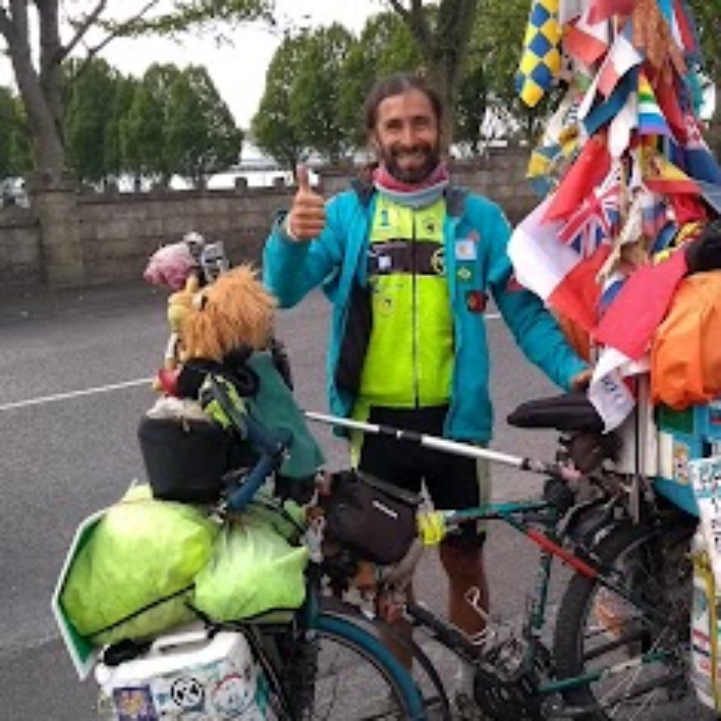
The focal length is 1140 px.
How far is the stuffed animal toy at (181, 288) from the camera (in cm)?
256.2
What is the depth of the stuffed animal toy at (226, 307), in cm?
240.8
